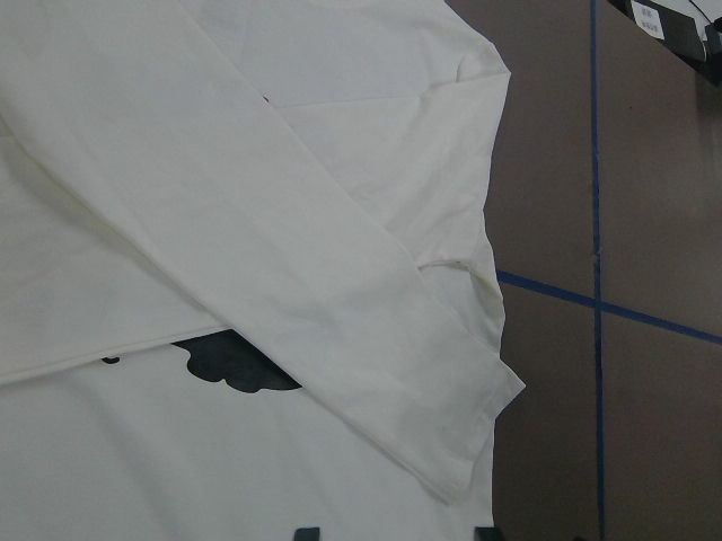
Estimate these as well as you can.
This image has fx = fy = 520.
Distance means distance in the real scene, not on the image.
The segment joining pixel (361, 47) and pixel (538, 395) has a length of 33.8 centimeters.
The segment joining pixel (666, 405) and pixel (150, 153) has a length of 58.4 centimeters.
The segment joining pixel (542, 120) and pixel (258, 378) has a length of 40.1 centimeters.
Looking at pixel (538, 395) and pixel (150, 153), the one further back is pixel (538, 395).
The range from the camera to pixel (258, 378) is 33.4 centimeters.
